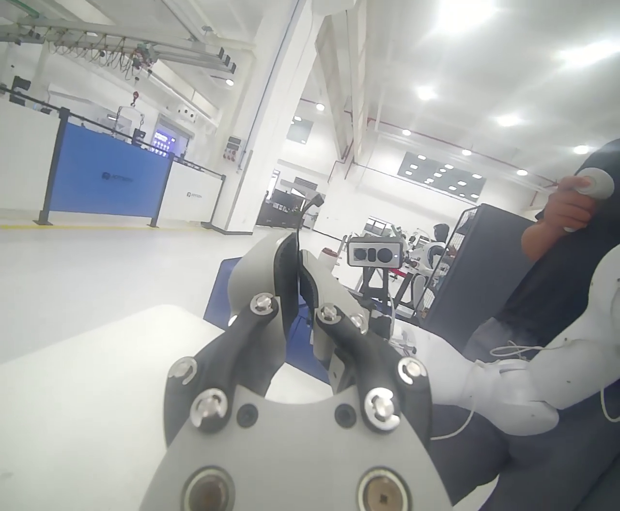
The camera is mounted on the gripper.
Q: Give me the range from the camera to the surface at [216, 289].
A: 2.5 feet
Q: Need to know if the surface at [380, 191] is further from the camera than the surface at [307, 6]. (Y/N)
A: Y
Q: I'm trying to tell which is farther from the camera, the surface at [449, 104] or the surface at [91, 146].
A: the surface at [449, 104]
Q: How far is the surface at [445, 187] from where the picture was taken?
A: 22.4 feet
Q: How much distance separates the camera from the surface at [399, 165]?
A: 23.4 feet
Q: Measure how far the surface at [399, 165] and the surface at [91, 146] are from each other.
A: 24.0 feet
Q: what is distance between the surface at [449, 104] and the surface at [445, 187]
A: 8.0 feet
